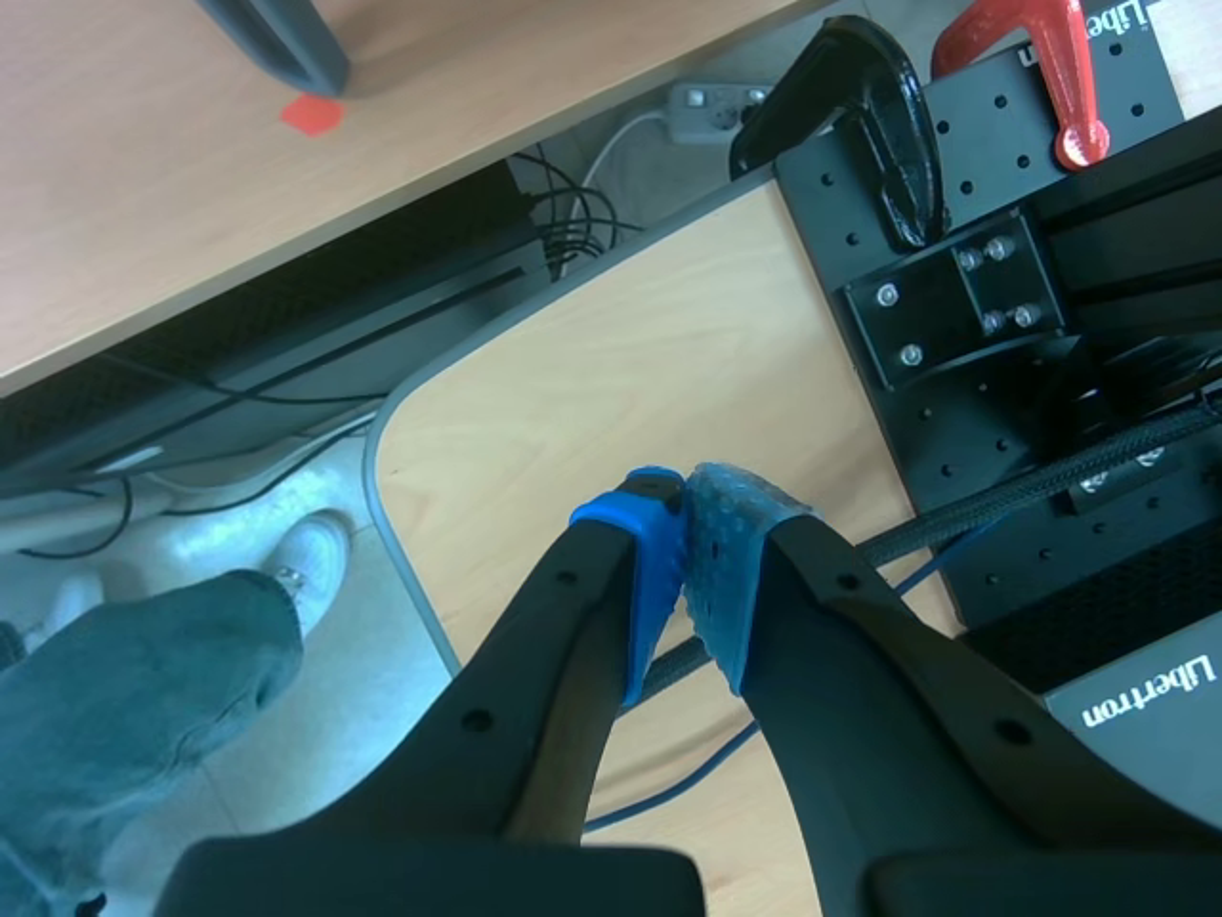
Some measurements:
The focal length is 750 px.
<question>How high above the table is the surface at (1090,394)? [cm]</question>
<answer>4.0 cm</answer>
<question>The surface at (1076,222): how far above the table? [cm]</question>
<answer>8.5 cm</answer>
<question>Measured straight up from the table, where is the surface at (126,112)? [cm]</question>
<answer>0.0 cm</answer>
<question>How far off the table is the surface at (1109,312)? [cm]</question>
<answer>8.6 cm</answer>
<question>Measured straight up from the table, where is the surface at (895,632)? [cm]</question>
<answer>28.2 cm</answer>
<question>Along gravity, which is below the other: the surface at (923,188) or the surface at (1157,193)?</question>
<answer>The surface at (923,188)</answer>
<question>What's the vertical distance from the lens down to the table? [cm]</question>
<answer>36.1 cm</answer>
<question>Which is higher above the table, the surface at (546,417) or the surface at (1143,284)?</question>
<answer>The surface at (1143,284)</answer>
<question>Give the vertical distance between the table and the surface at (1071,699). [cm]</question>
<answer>6.2 cm</answer>
